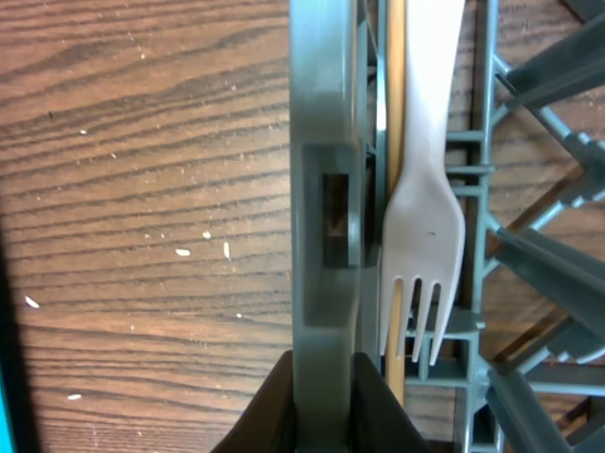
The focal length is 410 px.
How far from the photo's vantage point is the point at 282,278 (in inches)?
6.85

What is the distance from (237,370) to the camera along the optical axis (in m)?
0.18

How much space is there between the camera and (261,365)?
181 mm

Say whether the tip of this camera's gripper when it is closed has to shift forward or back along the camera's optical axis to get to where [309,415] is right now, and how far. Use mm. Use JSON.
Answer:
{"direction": "back", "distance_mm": 23}

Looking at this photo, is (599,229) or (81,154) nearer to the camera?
(599,229)

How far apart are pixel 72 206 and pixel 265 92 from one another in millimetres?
101

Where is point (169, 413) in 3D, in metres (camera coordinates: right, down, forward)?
(-0.061, 0.087, 0.192)

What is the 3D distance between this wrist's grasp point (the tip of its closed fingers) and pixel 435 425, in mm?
99

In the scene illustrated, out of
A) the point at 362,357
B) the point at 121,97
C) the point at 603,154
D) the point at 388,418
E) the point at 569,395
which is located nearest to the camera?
the point at 388,418

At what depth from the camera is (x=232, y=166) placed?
0.17 metres

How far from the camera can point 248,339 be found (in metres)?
0.18

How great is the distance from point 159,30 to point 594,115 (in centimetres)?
17.1

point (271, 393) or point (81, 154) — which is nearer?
point (271, 393)

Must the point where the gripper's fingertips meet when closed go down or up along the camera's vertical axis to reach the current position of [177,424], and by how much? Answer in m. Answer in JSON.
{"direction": "down", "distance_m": 0.058}

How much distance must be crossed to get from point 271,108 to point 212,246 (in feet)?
0.21

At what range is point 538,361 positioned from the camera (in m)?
0.15

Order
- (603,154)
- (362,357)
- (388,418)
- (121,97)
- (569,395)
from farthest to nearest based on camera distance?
(121,97), (569,395), (603,154), (362,357), (388,418)

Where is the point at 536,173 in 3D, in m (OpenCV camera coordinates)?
(0.088, -0.020, 0.148)

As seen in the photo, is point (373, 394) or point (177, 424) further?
point (177, 424)

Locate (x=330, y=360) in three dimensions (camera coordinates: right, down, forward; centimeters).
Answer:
(0.5, 2.3, 6.9)

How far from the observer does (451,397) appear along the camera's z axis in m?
0.16

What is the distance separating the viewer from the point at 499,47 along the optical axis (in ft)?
0.47

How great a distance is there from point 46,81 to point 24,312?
0.11 meters

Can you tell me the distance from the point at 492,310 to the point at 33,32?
22.4 centimetres

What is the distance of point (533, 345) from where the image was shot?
15.5 cm

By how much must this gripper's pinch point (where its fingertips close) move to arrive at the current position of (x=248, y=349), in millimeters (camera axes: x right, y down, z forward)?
(-28, 19, 86)
